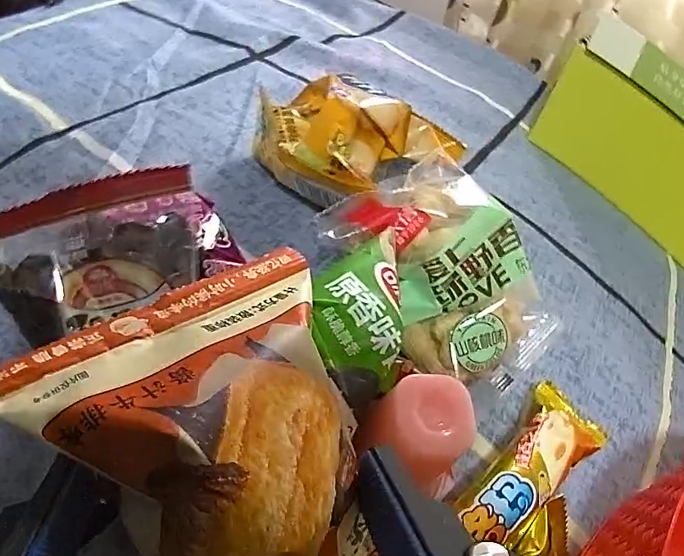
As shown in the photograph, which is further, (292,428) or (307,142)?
(307,142)

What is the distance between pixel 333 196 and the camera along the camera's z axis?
0.706 ft

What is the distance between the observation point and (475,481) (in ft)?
0.534

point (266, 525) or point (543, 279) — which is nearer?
point (266, 525)

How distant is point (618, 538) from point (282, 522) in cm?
12.7

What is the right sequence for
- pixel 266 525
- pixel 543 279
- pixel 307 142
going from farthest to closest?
pixel 543 279 > pixel 307 142 > pixel 266 525

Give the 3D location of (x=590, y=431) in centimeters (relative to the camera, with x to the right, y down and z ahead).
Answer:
(9.9, 5.5, 17.3)

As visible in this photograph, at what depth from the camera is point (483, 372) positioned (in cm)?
16.9

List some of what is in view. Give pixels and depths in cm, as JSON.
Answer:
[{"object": "green packet", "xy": [455, 273], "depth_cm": 17.2}, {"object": "pink jelly cup", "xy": [426, 420], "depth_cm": 12.9}, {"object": "orange-and-white bread packet", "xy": [225, 420], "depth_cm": 8.9}]

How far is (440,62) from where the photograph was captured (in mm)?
430

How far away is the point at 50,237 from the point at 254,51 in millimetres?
263

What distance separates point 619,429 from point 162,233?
8.29 inches

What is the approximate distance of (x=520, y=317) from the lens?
0.603 feet

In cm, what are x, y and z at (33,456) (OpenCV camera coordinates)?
(-9.0, 5.3, 12.2)

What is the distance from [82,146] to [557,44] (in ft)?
2.059

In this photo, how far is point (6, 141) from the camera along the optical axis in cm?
20.8

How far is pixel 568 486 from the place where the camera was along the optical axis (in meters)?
0.175

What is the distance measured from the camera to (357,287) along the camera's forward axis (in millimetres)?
149
